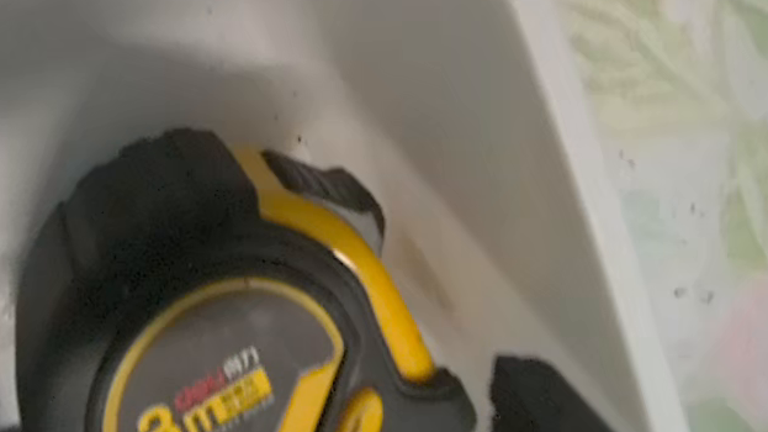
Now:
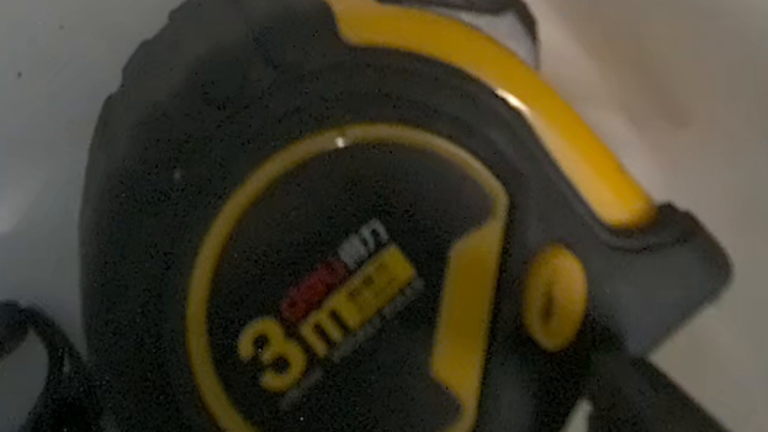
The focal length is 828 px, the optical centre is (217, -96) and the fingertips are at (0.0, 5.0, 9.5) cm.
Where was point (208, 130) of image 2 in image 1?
[155, 261]
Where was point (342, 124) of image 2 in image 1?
[247, 276]
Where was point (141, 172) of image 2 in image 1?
[99, 281]
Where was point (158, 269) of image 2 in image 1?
[94, 356]
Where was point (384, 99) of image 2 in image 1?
[278, 264]
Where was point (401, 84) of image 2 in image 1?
[292, 255]
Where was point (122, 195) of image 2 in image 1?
[80, 295]
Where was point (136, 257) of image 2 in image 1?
[77, 343]
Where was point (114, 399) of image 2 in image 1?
out of view
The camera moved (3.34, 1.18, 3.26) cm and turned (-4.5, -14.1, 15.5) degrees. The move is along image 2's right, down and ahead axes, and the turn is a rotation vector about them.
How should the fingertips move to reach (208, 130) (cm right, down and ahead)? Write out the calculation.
Same point in image 1: (155, 261)
Lens distortion: small
With the camera's turn undone = (155, 261) rotated by (4.5, 14.1, -15.5) degrees = (446, 171)
Disparity in x = 446 − 208 = 238 px
Pixels from centre = 446 − 217 = 229 px
Depth = (focal length × move right − pixels from centre × move ahead) / disparity = (828 × 3.34 − 229 × 3.26) / 238 = (2765.52 − 746.54) / 238 = 2018.98 / 238 = 8.5 cm
Right of the camera = (x − centre x) × depth / focal length = (208 − 217) × 8.5 / 828 = -0.1 cm
Down from the camera = (y − centre y) × depth / focal length = (130 − (-96)) × 8.5 / 828 = 2.3 cm
From the fingertips = (right, down, depth) − fingertips = (-0.1, 2.3, 8.5) − (0.0, 5.0, 9.5) = (-0.1, -2.7, -1.0) cm
Would closing now pinch that exact spot? no
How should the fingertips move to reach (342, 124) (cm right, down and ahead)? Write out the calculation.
Same point in image 1: (247, 276)
Lens distortion: small
With the camera's turn undone = (247, 276) rotated by (4.5, 14.1, -15.5) degrees = (545, 169)
Disparity in x = 545 − 342 = 203 px
Pixels from centre = 545 − 217 = 328 px
Depth = (focal length × move right − pixels from centre × move ahead) / disparity = (828 × 3.34 − 328 × 3.26) / 203 = (2765.52 − 1069.28) / 203 = 1696.24 / 203 = 8.4 cm
Right of the camera = (x − centre x) × depth / focal length = (342 − 217) × 8.4 / 828 = 1.3 cm
Down from the camera = (y − centre y) × depth / focal length = (124 − (-96)) × 8.4 / 828 = 2.2 cm
From the fingertips = (right, down, depth) − fingertips = (1.3, 2.2, 8.4) − (0.0, 5.0, 9.5) = (1.3, -2.8, -1.1) cm
Would closing now pinch that exact spot? no
